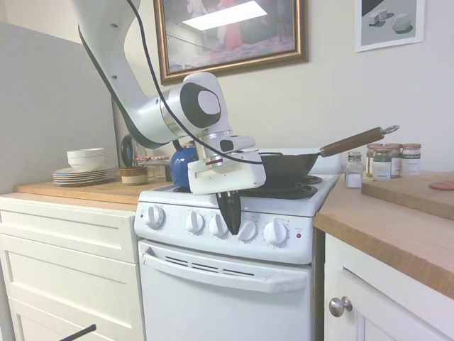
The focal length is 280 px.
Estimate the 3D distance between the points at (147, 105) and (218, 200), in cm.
25.1
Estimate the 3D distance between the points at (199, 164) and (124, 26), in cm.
30.2
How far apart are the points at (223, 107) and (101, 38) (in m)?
0.250
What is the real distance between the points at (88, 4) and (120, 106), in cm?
17.2
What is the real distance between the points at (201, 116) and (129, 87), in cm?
15.0
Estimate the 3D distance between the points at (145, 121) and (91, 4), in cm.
19.3
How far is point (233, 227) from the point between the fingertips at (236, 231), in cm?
1.9
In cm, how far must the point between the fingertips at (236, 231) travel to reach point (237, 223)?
2.5
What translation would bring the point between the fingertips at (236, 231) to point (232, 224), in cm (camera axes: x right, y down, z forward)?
-1.0, -2.0, -1.2
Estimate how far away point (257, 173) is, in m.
0.544
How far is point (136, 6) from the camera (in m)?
0.430
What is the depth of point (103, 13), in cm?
40.6
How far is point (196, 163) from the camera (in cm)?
64.0
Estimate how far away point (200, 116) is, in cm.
49.3
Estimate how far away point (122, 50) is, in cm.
50.2
